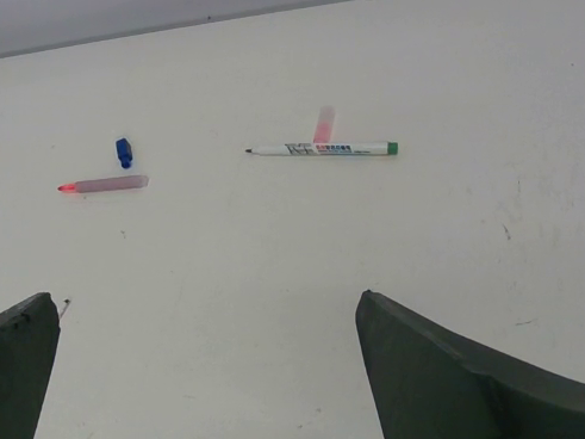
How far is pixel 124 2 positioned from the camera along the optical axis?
2.051 feet

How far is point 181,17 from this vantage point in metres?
0.634

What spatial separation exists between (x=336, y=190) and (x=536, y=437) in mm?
372

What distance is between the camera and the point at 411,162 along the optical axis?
441 mm

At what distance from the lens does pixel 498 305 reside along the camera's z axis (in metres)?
0.364

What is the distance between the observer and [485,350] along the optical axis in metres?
0.106

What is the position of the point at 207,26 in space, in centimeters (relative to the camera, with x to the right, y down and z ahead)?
(-10.1, -22.6, 60.5)

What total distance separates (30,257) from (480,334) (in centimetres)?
40.2

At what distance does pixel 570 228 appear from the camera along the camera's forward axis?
1.260 feet

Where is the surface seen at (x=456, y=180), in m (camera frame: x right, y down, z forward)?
(0.124, -0.029, 0.423)

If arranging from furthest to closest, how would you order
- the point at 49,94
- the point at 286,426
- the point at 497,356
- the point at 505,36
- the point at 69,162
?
the point at 49,94, the point at 69,162, the point at 505,36, the point at 286,426, the point at 497,356

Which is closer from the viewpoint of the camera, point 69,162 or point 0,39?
point 69,162

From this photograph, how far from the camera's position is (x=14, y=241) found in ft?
1.617

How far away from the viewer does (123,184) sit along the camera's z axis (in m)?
0.498

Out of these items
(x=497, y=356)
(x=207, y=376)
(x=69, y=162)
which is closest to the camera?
(x=497, y=356)

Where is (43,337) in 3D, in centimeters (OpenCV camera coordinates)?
(-6.6, 3.1, 12.7)

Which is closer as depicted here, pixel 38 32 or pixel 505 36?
pixel 505 36

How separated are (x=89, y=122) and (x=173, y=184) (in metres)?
0.162

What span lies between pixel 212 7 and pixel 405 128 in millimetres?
304

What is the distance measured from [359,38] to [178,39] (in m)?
0.217

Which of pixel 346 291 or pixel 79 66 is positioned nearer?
pixel 346 291

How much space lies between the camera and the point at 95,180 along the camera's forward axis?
51.0cm

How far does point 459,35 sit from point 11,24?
1.880ft
